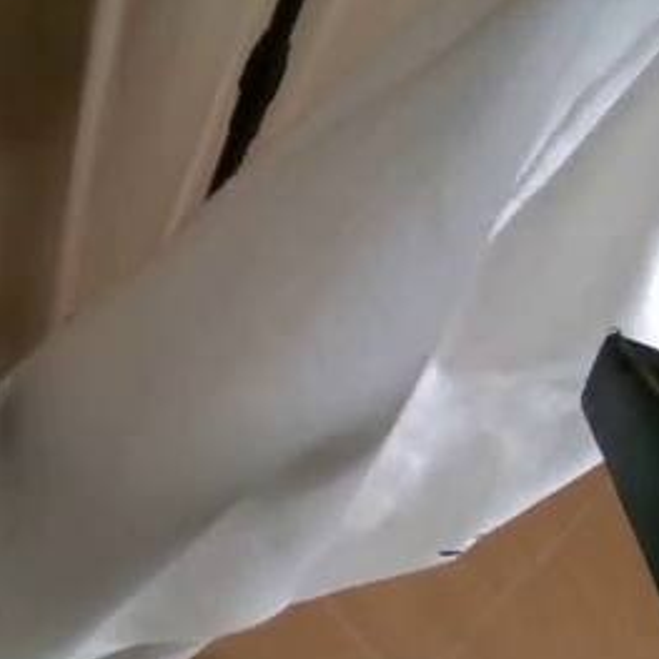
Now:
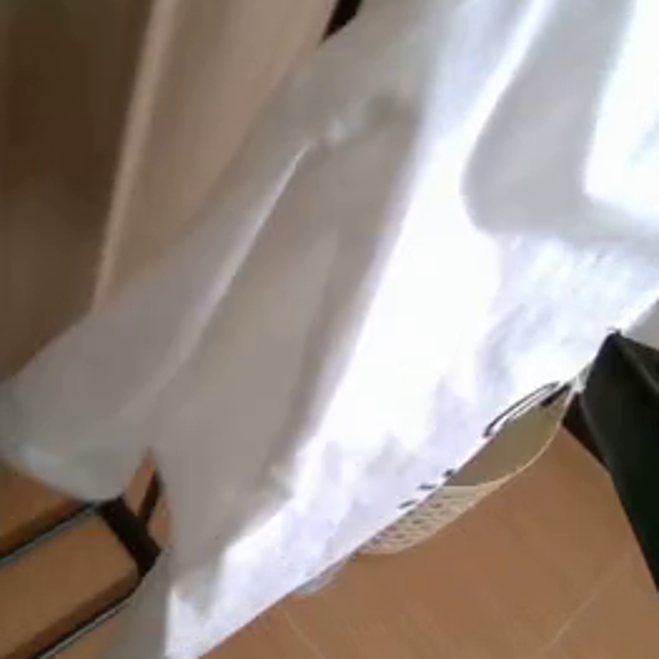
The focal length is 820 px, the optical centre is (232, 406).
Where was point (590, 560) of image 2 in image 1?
[585, 478]
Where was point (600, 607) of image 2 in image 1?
[593, 526]
